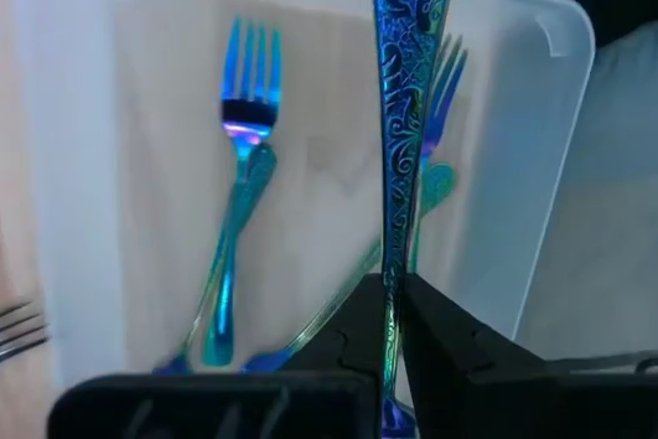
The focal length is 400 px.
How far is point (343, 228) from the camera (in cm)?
22.3
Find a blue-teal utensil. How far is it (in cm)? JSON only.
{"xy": [176, 365], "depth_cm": 22.1}
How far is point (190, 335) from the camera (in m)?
0.218
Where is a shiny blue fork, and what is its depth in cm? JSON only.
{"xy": [248, 98], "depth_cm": 18.8}
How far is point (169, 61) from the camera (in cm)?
17.4
